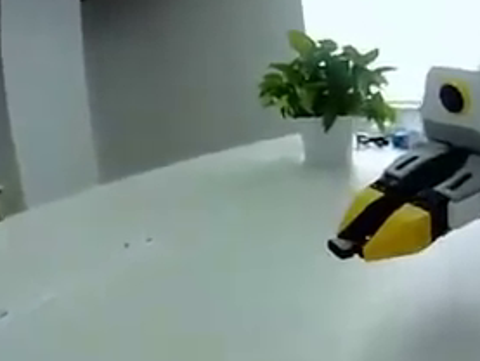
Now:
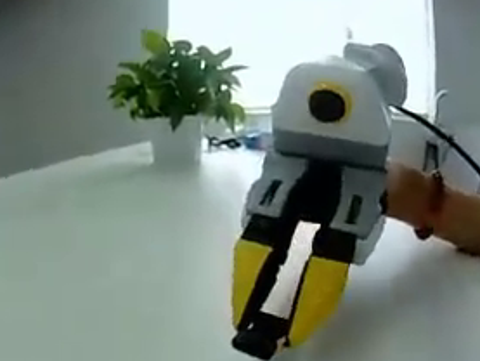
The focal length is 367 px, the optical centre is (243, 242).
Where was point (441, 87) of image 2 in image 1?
out of view
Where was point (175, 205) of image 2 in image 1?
[337, 214]
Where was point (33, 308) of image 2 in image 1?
[210, 320]
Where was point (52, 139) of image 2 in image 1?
[194, 131]
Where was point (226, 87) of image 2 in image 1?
[376, 89]
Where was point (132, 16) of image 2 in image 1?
[264, 12]
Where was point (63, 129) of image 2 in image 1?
[204, 121]
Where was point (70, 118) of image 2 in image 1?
[211, 111]
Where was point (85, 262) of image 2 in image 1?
[257, 274]
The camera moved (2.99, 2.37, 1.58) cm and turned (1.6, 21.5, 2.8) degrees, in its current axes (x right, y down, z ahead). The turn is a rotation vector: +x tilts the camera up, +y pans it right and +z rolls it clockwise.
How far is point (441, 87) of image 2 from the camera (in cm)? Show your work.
In image 1: out of view, so can't triangulate
Depth ≈ 176.4 cm
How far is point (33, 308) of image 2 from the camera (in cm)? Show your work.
In image 1: (210, 320)
Lens distortion: too large to triangulate
Depth ≈ 22.9 cm
